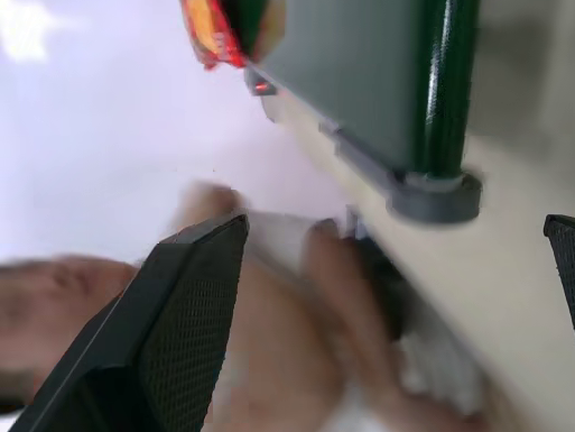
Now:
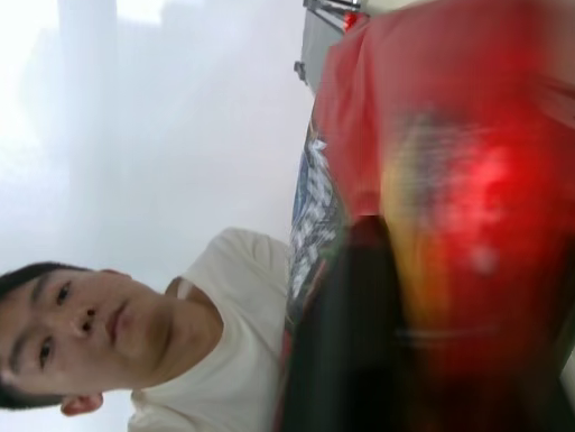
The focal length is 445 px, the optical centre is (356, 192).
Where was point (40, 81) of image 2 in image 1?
out of view
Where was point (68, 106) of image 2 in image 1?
out of view
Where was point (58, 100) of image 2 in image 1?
out of view
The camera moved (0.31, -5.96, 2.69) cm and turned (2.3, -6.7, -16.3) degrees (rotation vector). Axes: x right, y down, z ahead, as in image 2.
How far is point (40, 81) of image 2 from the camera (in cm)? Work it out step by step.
In image 1: out of view, so can't triangulate
Estimated depth ~ 79.8 cm
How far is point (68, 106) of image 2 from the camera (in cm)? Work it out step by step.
In image 1: out of view, so can't triangulate
Estimated depth ~ 82.3 cm
